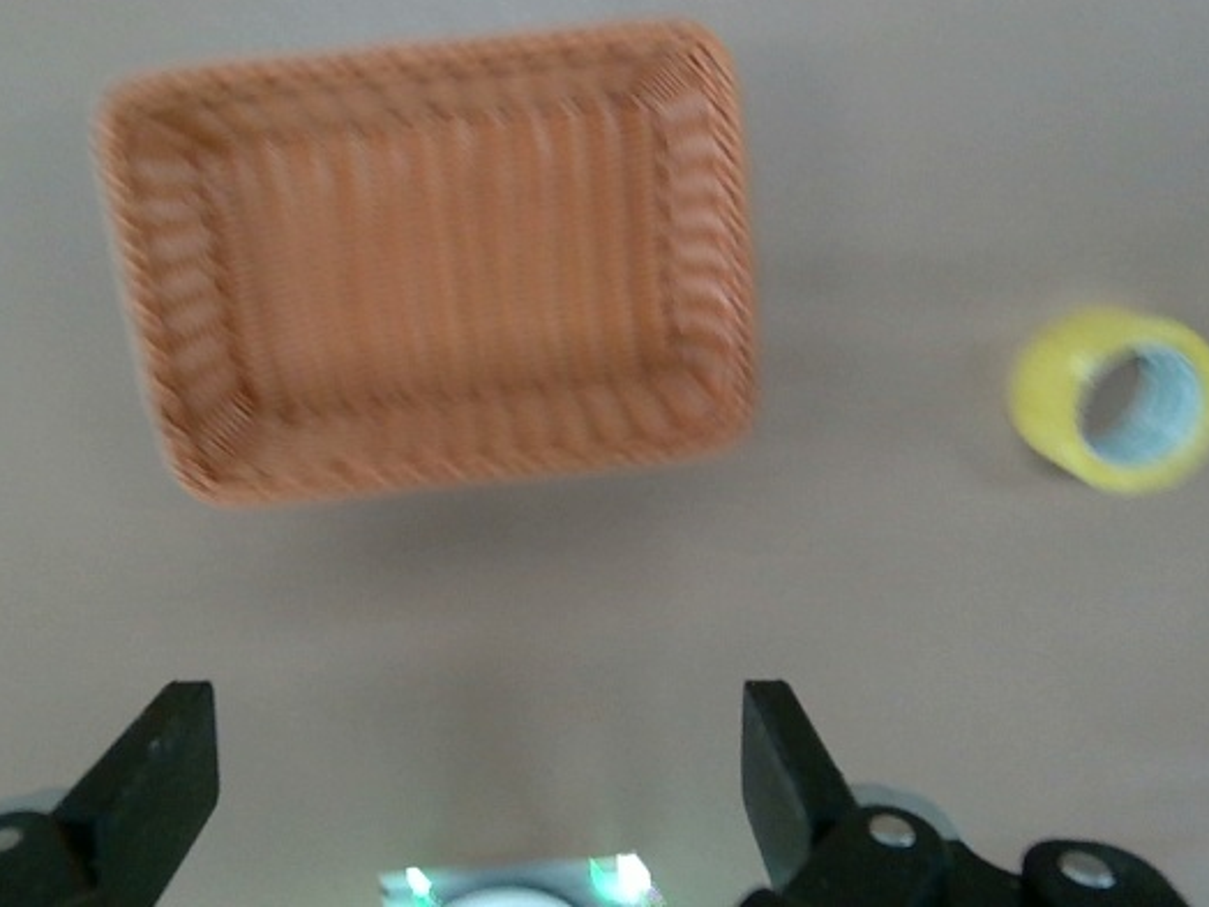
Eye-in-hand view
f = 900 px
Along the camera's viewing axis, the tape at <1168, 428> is 22.8 in out.
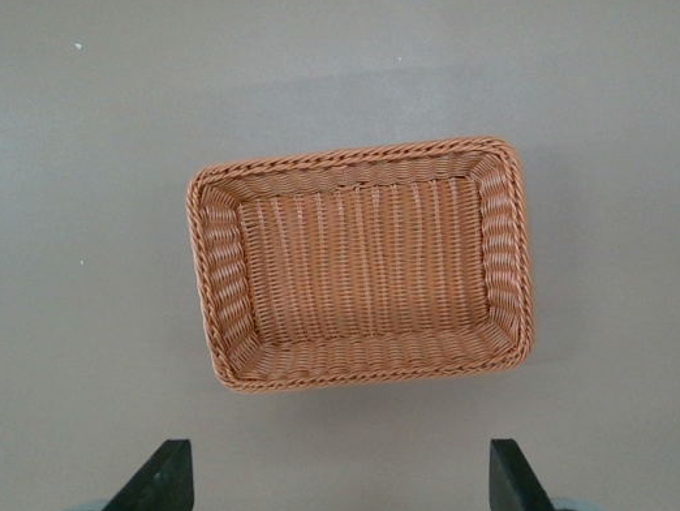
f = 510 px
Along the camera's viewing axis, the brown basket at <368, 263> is 22.8 in out.
